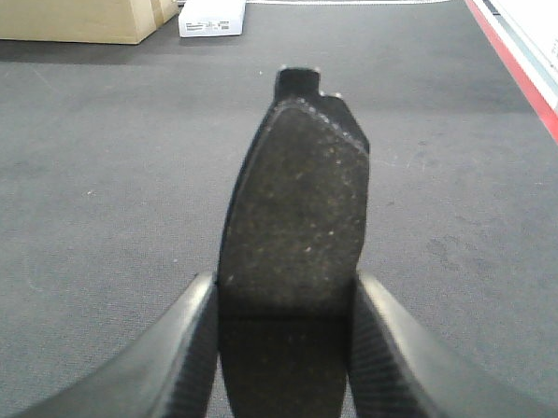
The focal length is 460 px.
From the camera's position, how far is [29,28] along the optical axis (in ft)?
3.393

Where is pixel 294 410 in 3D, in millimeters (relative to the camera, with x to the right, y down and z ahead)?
(4, 51, 121)

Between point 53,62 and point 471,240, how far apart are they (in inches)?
34.70

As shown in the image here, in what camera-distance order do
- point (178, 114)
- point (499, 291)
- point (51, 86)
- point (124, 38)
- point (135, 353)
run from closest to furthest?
point (135, 353)
point (499, 291)
point (178, 114)
point (51, 86)
point (124, 38)

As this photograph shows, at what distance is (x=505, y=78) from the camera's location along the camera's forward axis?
0.802 m

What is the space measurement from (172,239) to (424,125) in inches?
16.24

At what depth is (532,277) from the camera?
44.7cm

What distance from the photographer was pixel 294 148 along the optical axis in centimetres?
11.0

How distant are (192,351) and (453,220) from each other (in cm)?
47.5

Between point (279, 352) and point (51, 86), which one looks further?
point (51, 86)

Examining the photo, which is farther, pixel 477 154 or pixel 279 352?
pixel 477 154

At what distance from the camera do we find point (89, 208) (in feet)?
1.845

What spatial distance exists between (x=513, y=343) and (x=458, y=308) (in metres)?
0.051

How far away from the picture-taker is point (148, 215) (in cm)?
54.8

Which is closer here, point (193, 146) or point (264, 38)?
point (193, 146)

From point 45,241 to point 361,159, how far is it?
49.9 centimetres

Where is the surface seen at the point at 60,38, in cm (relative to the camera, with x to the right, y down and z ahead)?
(-49.3, -38.6, 103.7)

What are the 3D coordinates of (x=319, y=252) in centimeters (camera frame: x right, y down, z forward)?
(1.0, 1.0, 11.2)

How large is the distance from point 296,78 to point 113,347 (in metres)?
0.360

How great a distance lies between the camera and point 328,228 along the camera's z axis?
11.0 centimetres

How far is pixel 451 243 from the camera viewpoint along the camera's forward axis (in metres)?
0.487

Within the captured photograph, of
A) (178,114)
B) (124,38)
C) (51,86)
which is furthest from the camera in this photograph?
(124,38)

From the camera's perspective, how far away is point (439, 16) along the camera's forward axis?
42.84 inches
